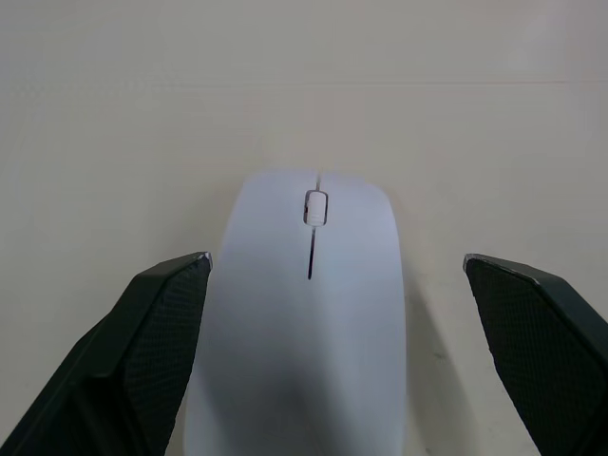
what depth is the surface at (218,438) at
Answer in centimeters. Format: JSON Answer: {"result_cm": 8.3}
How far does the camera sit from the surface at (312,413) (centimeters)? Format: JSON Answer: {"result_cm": 8.6}
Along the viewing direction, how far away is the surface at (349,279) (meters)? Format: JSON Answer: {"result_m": 0.105}
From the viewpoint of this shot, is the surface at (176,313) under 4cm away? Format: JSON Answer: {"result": false}
